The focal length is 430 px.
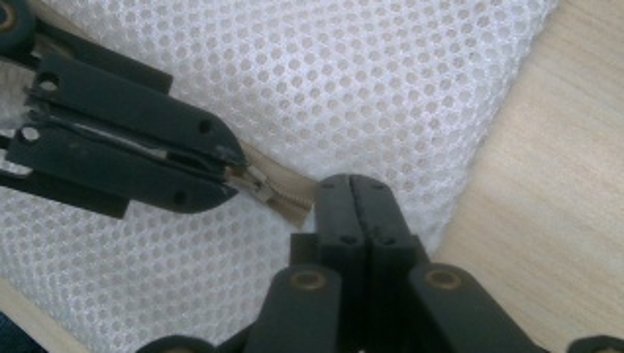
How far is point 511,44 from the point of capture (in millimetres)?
106

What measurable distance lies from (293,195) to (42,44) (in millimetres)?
64

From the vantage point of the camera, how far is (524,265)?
10.7 cm

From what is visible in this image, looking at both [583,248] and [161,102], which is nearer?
[161,102]

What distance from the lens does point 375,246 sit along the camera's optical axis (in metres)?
0.066

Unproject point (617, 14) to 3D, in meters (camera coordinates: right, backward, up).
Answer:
(0.076, -0.106, 0.040)

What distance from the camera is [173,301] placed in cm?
11.4

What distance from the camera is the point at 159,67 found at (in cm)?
12.1

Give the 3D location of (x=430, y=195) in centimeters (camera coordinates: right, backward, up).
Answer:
(2.9, -10.6, -0.5)

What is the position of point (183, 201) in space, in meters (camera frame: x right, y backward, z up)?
(-0.027, -0.089, -0.005)

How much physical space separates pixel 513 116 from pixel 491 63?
0.015 metres

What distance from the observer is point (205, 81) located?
11.9 cm

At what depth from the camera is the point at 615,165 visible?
105 mm

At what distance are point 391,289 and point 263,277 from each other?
5.0cm

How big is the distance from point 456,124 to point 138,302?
97 millimetres

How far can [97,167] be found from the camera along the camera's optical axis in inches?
3.16

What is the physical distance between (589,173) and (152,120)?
103 millimetres

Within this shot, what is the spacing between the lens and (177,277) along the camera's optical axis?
114 mm

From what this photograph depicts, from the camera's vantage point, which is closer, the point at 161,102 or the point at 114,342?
the point at 161,102

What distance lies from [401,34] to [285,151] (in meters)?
0.043

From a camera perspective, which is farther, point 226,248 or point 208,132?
point 226,248
